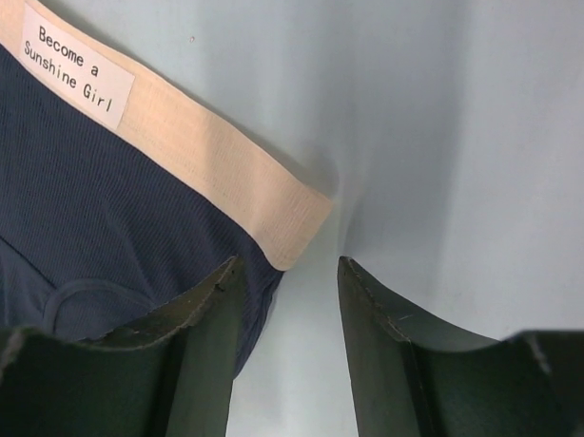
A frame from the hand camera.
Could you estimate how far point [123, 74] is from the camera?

17.5 cm.

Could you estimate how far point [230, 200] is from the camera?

17.2 cm.

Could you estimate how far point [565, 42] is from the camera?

11.3 cm.

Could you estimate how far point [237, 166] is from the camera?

16.6 cm.

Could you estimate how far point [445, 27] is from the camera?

12.3 cm.

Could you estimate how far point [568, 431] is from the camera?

3.1 cm.

